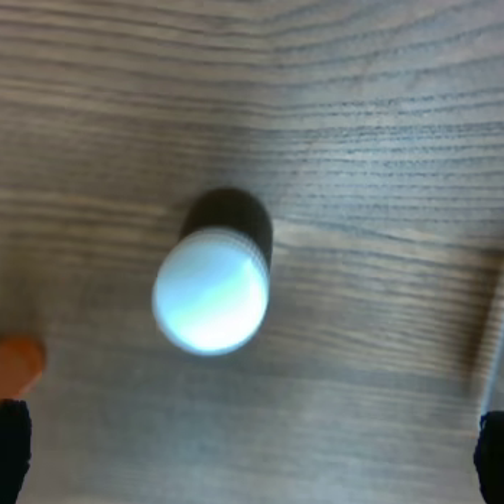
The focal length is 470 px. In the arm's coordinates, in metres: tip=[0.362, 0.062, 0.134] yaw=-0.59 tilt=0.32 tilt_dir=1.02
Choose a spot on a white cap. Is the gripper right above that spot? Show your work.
White cap: pixel (213, 276)
Spot straight below the gripper: (253, 292)
Offset right in the image ≈ -0.010 m
Offset up in the image ≈ 0.024 m
Image right, in the arm's axes = (cos(yaw), sin(yaw)) = (cos(-0.59), sin(-0.59)) = (0.831, -0.556)
Image up, in the arm's axes = (-sin(yaw), cos(yaw)) = (0.556, 0.831)
Move = offset right × image right + offset up × image up = -0.010 × (0.831, -0.556) + 0.024 × (0.556, 0.831) = (0.005, 0.026) m
New position = tip + move = (0.362, 0.062) + (0.005, 0.026) = (0.367, 0.088) m
Distance to move = √(0.005² + 0.026²) = 0.026 m
Lined up (within 0.02 m)? 0.026 ≥ 0.02, so no
